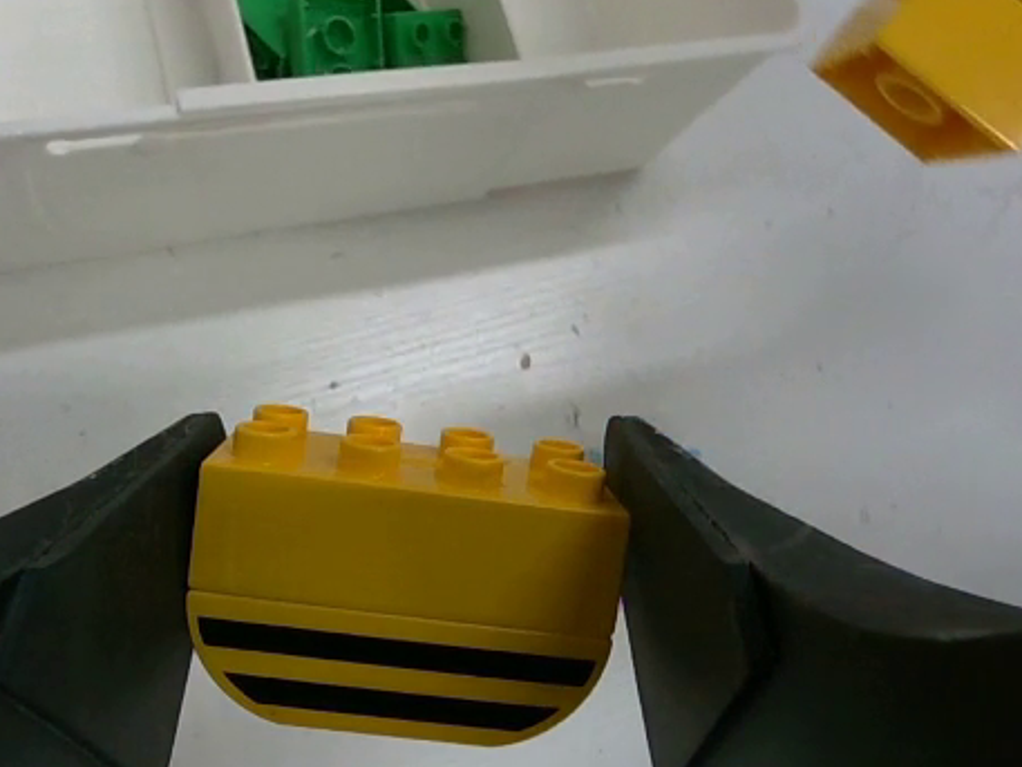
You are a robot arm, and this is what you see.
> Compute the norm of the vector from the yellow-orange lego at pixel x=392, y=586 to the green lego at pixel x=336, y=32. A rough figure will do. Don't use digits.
Twenty-two centimetres
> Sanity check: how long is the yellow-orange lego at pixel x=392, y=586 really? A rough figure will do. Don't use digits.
Six centimetres
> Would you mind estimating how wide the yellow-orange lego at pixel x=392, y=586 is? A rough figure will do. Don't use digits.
Four centimetres
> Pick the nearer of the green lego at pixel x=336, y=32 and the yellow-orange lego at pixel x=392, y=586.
The yellow-orange lego
